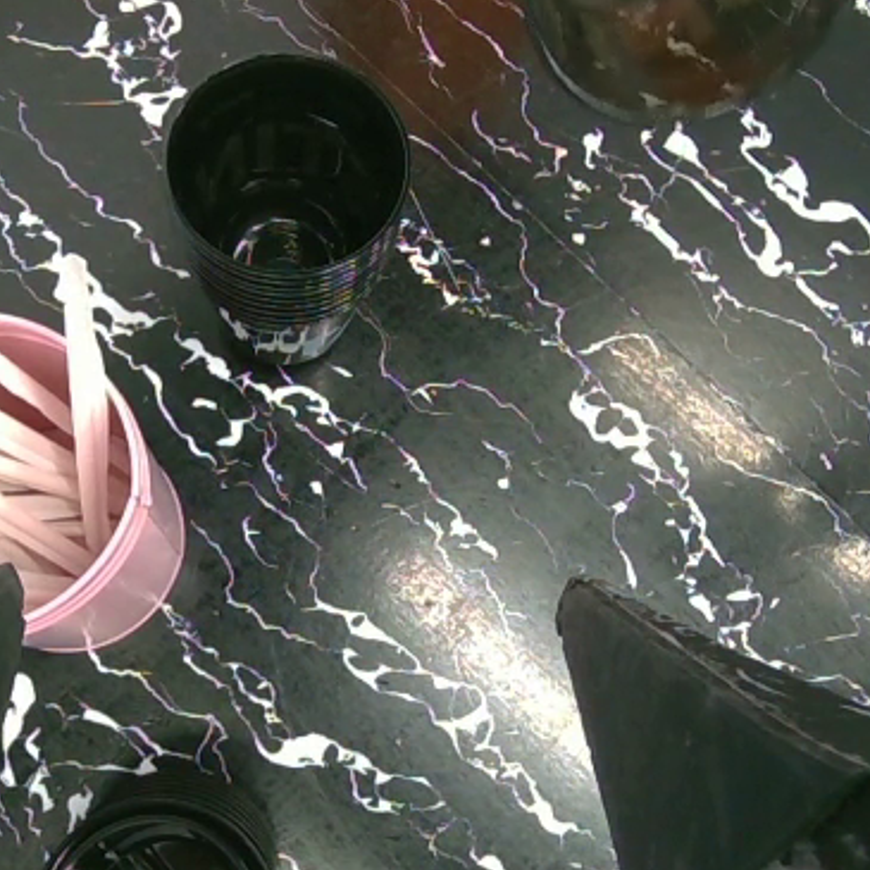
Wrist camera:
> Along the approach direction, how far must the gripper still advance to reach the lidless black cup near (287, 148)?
268 millimetres
